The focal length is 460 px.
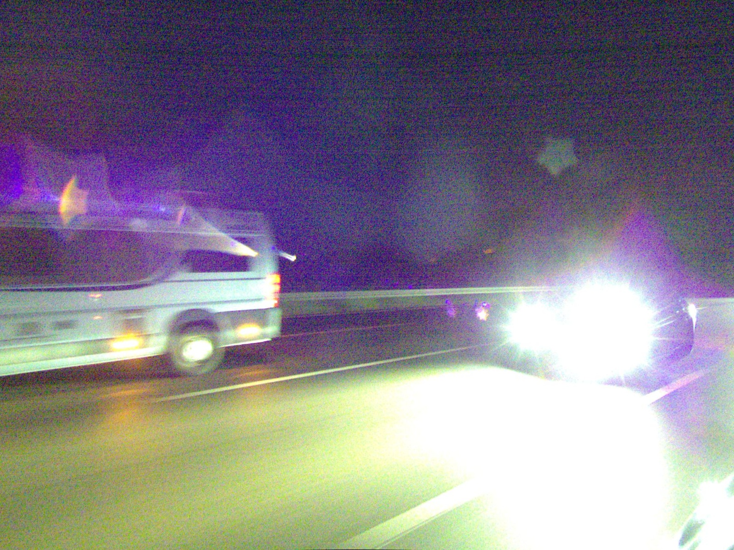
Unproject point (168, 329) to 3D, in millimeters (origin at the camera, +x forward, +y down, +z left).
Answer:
(6378, 737, 2799)

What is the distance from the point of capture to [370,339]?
10.2 m

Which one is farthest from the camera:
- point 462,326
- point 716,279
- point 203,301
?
point 716,279

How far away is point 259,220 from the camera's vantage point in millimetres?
7418

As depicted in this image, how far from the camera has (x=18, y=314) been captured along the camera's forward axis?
525cm

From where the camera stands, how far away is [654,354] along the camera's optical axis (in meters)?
7.39

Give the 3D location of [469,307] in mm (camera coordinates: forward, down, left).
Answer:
(20214, 1379, -4516)

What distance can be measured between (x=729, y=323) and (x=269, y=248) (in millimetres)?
14109

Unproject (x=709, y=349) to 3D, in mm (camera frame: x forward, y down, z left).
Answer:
(9003, 1404, -6649)

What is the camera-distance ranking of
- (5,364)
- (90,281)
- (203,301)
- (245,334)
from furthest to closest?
(245,334) → (203,301) → (90,281) → (5,364)

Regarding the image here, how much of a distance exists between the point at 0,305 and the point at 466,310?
15563mm

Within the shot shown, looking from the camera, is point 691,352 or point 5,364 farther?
point 691,352

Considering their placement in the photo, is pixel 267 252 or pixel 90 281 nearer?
pixel 90 281

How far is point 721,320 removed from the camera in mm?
14810

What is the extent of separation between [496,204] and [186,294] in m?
31.9

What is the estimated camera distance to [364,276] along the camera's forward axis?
2352 centimetres

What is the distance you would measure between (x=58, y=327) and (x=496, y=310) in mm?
15834

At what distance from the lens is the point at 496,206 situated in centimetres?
3545

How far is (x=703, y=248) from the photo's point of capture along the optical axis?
64791 millimetres

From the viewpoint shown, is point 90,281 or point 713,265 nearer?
point 90,281

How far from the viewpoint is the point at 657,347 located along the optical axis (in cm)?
746

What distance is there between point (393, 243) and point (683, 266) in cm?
5543

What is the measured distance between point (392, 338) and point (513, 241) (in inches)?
1094
